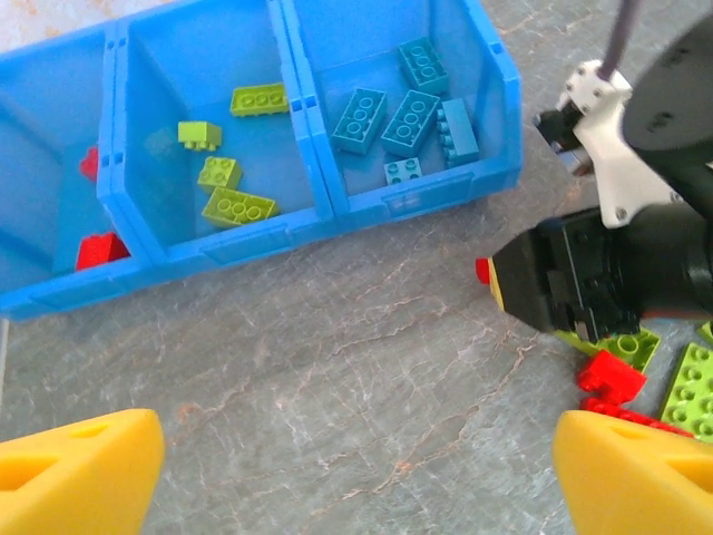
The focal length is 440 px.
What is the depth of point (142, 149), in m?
0.361
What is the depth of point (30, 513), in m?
0.058
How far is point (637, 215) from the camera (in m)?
0.207
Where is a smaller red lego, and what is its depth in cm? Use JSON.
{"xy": [607, 376], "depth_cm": 29.1}
